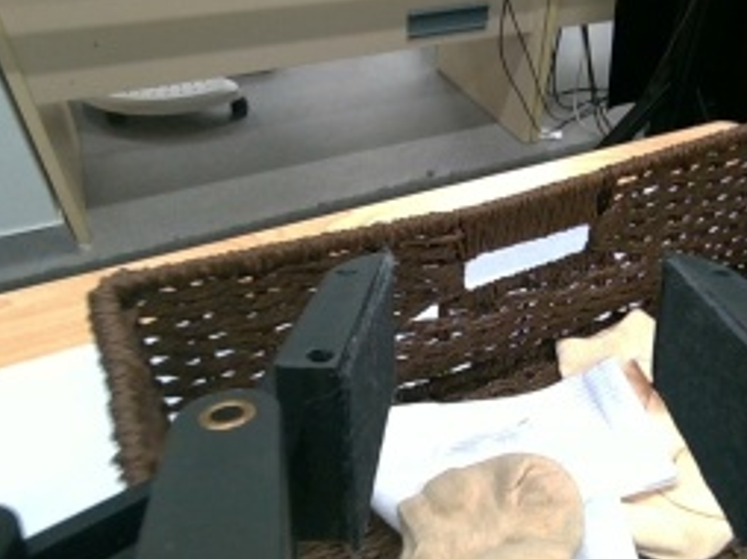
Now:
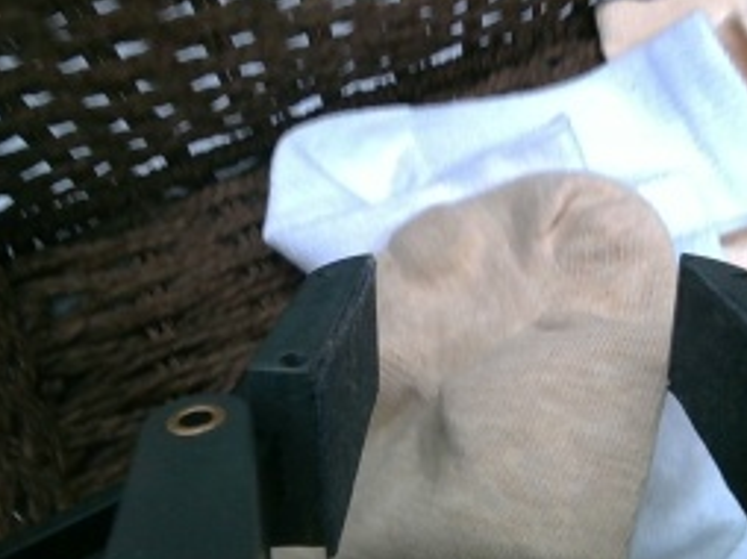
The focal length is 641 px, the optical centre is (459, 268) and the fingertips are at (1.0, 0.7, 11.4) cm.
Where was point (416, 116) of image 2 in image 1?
[440, 407]
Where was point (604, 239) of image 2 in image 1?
[544, 494]
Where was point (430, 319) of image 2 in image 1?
[447, 535]
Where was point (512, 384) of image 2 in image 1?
out of view
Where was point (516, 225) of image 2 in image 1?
[496, 482]
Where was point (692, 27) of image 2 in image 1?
[609, 364]
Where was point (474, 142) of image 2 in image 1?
[475, 430]
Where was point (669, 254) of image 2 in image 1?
[579, 505]
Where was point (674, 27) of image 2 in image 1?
[601, 361]
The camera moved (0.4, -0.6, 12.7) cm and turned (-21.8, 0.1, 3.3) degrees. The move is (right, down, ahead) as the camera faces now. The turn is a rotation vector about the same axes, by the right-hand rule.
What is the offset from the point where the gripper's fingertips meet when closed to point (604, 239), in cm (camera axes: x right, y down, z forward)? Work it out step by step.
Match in image 1: (544, 494)
Lens distortion: small
With the camera's turn undone = (544, 494) rotated by (21.8, -0.1, -3.3) degrees = (544, 237)
Shift in x = 544 - 604 = -60 px
Pixels from centre = 544 - 459 = 85 px
Depth = (focal length * move right - pixels from centre * move ahead) / shift = (641 * 0.4 - 85 * 12.7) / (-60) = (256.4 - 1079.5) / (-60) = -823.1 / (-60) = 13.7 cm
Right of the camera = (x - centre x) * depth / focal length = (604 - 459) * 13.7 / 641 = 3.1 cm
Down from the camera = (y - centre y) * depth / focal length = (239 - 268) * 13.7 / 641 = -0.6 cm
From the fingertips = (right, down, depth) - fingertips = (3.1, -0.6, 13.7) - (1.0, 0.7, 11.4) = (2.1, -1.3, 2.3) cm
Between the fingers? no
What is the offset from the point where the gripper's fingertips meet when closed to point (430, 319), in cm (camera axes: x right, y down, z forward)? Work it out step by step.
Match in image 1: (447, 535)
Lens distortion: too large to triangulate
Depth by eye ≈ 13.7 cm
Right of the camera = (x - centre x) * depth / focal length = (430 - 459) * 13.7 / 641 = -0.6 cm
Down from the camera = (y - centre y) * depth / focal length = (319 - 268) * 13.7 / 641 = 1.1 cm
From the fingertips = (right, down, depth) - fingertips = (-0.6, 1.1, 13.7) - (1.0, 0.7, 11.4) = (-1.6, 0.4, 2.3) cm
Between the fingers? no
